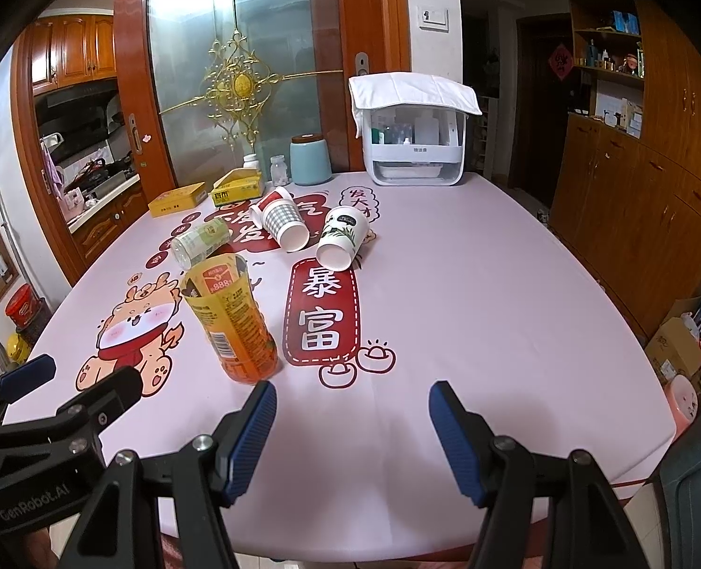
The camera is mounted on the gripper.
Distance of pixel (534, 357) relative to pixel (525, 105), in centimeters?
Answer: roughly 331.4 cm
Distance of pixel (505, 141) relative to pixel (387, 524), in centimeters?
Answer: roughly 364.3 cm
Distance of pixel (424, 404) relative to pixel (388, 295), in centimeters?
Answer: roughly 16.3 cm
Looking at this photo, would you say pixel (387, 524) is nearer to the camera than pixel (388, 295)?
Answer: yes
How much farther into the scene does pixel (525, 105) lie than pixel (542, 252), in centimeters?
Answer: Pixel (525, 105) is farther by 180.0 cm.
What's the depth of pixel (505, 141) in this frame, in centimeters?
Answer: Somewhere near 272.4 cm.
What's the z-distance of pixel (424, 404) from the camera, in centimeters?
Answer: The depth is 25.5 cm.
